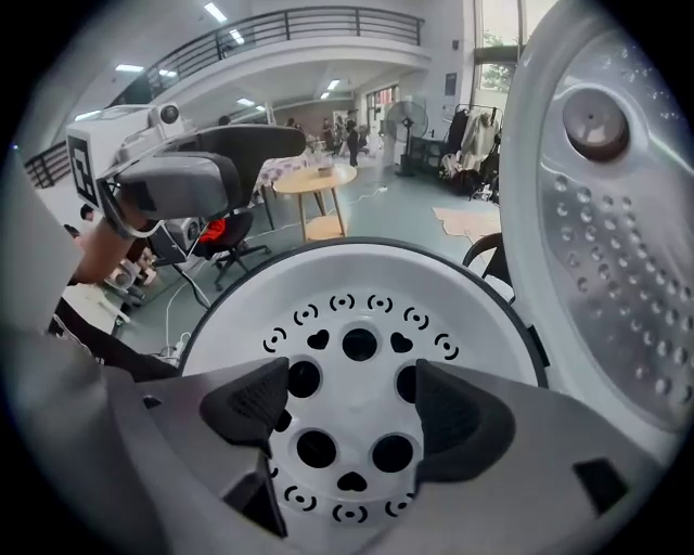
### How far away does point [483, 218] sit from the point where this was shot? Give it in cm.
231.3 centimetres

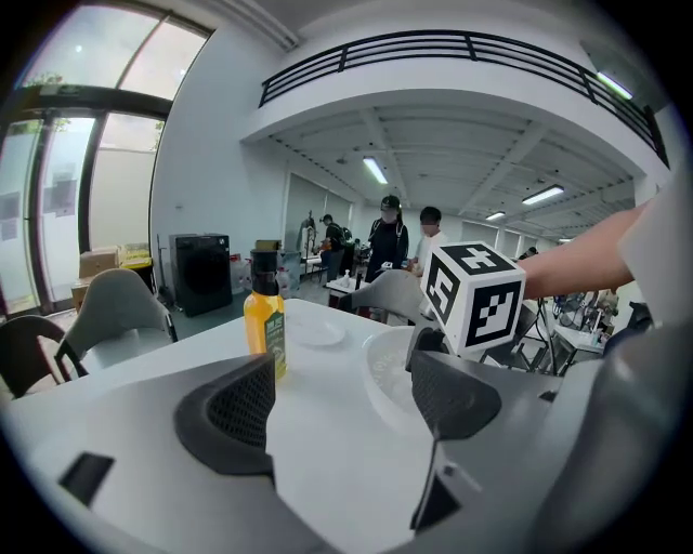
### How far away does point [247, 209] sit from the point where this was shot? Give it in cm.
293.0 centimetres

